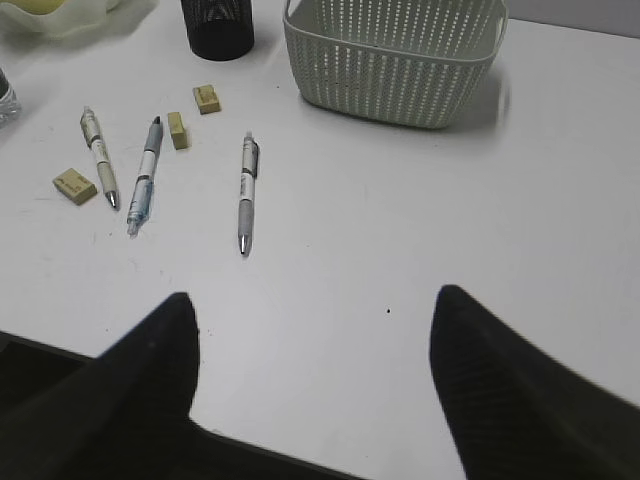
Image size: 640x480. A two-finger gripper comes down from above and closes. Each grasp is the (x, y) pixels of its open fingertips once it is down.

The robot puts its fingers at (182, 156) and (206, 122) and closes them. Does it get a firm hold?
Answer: No

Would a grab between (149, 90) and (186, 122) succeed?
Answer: No

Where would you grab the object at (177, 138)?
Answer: [[160, 139], [196, 131]]

